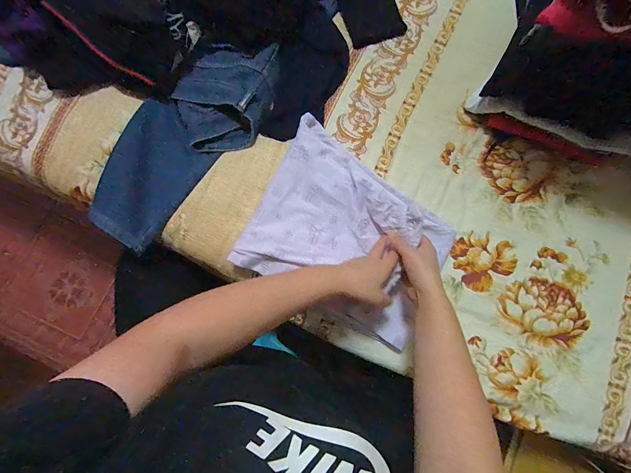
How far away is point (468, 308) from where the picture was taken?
0.530 m

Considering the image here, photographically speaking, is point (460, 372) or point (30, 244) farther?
point (30, 244)

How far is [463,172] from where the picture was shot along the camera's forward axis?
0.582m

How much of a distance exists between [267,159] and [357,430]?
498 mm

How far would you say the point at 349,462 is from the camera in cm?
24.1

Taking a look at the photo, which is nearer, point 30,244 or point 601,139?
point 601,139

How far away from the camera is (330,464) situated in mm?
238

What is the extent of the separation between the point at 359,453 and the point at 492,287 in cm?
40.6

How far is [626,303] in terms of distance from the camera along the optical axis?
0.518m

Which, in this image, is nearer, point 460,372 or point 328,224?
point 460,372

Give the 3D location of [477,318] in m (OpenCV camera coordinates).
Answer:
(0.282, 0.143, 0.527)

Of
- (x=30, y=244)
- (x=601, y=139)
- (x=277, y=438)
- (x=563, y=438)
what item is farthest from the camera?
(x=30, y=244)

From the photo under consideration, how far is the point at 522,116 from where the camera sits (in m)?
0.569

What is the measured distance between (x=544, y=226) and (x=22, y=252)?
1490mm

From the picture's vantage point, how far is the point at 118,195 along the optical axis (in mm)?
530

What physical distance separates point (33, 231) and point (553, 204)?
1443mm

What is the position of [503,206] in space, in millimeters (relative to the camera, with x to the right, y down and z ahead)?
(354, -57, 570)

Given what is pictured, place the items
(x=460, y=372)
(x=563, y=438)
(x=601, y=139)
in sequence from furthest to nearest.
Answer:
(x=601, y=139), (x=563, y=438), (x=460, y=372)

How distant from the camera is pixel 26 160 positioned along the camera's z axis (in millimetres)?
583

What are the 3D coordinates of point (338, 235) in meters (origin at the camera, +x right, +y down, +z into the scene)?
(0.041, -0.002, 0.528)

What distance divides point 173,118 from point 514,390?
0.763 meters

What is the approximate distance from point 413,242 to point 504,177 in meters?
0.262

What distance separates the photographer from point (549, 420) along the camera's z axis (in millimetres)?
489
